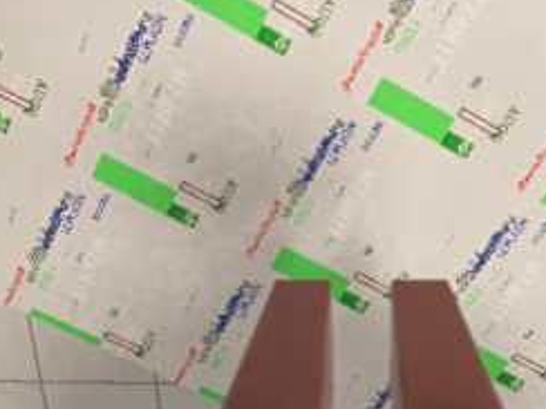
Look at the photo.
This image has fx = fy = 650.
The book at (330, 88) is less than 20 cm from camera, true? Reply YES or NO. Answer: YES.
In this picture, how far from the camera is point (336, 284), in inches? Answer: I'd estimate 6.9 in.
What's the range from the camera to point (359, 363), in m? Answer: The depth is 0.184 m.
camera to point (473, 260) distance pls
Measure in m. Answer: 0.169 m from the camera.
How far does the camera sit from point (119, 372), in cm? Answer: That's 20.6 cm.
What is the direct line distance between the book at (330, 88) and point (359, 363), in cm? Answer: It comes to 8.0 cm.
